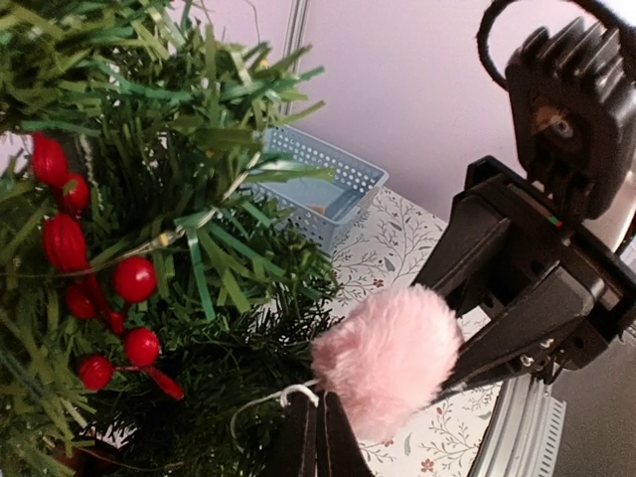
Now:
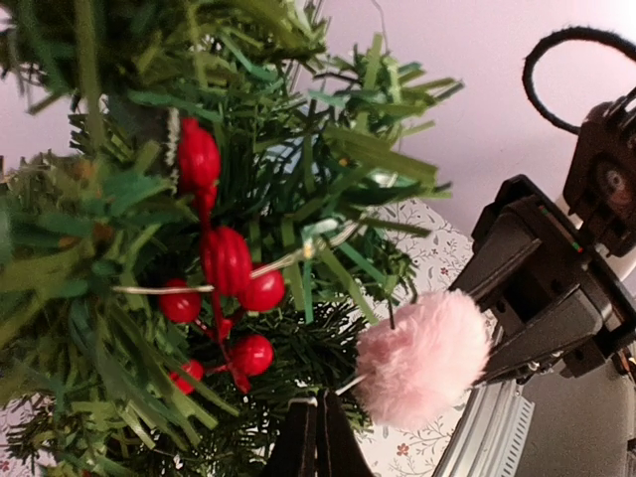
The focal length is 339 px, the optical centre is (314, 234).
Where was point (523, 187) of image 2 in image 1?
[490, 168]
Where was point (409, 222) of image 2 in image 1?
[416, 233]
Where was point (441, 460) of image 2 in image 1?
[470, 472]
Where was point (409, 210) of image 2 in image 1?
[416, 221]
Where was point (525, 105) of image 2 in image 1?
hidden
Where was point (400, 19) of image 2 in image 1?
[381, 32]
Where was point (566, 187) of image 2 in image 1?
[519, 151]
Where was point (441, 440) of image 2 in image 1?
[468, 452]
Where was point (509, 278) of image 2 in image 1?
[488, 268]
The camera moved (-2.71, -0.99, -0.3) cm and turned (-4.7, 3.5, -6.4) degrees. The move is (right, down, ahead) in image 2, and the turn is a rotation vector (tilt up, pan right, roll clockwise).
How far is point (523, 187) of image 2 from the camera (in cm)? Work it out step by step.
Match in image 1: (490, 168)
Lens distortion: too large to triangulate
Depth by eye: about 14.7 cm
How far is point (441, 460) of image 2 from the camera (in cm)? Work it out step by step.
Match in image 1: (470, 472)
Lens distortion: too large to triangulate
Depth by eye: about 36.3 cm
